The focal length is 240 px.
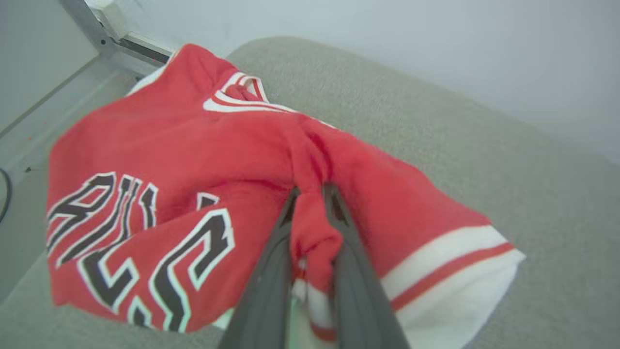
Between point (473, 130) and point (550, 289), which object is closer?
point (550, 289)

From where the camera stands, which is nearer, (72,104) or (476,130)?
(476,130)

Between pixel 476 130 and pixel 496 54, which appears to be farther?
pixel 496 54

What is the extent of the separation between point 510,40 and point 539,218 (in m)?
0.261

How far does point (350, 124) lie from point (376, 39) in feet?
0.785

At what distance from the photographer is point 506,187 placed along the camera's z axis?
0.214 meters

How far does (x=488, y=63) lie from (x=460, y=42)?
2.05 inches

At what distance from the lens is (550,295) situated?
0.169m

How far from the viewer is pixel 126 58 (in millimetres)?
646

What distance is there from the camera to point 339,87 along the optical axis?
0.851 feet

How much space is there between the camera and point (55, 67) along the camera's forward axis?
1.868 ft

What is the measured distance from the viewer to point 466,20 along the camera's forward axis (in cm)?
31.0

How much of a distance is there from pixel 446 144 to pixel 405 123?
46mm

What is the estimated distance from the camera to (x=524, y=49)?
307mm

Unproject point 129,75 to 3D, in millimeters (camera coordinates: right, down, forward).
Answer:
(-518, -315, 646)

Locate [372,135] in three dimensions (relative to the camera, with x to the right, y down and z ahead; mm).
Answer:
(59, -49, 226)

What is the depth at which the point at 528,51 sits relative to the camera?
306mm
